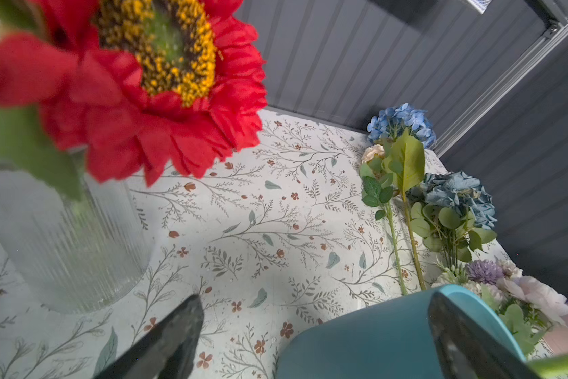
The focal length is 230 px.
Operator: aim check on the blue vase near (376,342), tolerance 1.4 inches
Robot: no
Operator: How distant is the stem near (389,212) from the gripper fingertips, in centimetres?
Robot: 42.8
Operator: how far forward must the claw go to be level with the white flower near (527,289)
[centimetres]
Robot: 16.3
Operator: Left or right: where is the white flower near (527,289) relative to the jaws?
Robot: right
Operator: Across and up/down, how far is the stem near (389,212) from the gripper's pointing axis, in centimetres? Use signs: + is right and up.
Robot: (16.7, -19.6)
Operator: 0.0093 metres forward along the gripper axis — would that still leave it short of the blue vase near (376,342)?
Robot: yes
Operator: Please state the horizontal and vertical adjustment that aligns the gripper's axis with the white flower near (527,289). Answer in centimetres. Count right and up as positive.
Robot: (31.5, -20.0)
